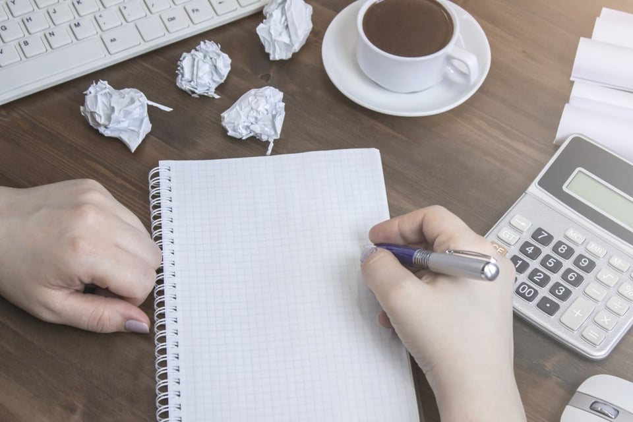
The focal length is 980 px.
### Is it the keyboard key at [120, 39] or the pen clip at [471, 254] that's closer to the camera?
the pen clip

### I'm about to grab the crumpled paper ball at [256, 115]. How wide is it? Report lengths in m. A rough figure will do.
0.05 m

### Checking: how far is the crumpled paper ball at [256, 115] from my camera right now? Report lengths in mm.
708 mm

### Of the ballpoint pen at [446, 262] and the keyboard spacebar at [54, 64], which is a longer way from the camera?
the keyboard spacebar

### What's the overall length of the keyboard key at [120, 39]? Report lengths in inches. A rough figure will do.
1 in

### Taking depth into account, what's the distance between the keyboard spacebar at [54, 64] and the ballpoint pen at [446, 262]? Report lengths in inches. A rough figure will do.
13 in

